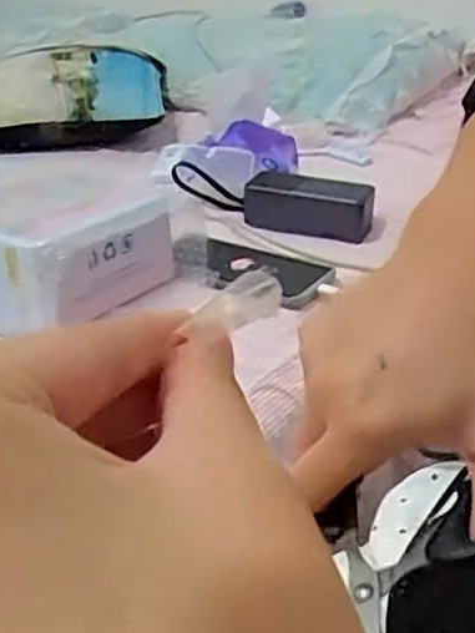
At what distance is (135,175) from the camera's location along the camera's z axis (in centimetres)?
97.7

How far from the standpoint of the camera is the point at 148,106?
101.7cm

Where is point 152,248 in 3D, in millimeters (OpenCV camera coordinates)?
(-72, -57, 604)

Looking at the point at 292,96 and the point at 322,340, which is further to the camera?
the point at 292,96

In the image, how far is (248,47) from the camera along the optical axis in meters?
1.310

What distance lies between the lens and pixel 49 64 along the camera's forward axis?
1014 mm

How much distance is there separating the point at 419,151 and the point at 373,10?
402 mm

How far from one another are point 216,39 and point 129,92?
0.342m

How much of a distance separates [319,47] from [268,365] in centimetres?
79.4

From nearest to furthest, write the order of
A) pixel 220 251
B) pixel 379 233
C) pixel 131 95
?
pixel 220 251
pixel 379 233
pixel 131 95

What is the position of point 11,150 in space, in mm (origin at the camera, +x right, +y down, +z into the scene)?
(-314, -232, 994)

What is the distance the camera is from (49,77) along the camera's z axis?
996 mm

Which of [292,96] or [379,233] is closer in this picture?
[379,233]

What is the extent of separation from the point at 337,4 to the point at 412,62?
272 mm

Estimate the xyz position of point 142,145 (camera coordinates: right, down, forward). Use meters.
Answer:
(-0.136, -0.245, 1.027)

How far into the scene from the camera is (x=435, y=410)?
250 mm

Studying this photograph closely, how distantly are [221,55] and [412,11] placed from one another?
0.330 m

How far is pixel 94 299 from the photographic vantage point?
0.558 m

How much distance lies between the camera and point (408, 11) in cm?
123.8

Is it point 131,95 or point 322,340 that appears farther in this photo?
point 131,95

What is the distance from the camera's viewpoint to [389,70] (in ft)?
3.460

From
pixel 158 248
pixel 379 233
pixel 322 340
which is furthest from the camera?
pixel 379 233

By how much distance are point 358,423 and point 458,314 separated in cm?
5.7
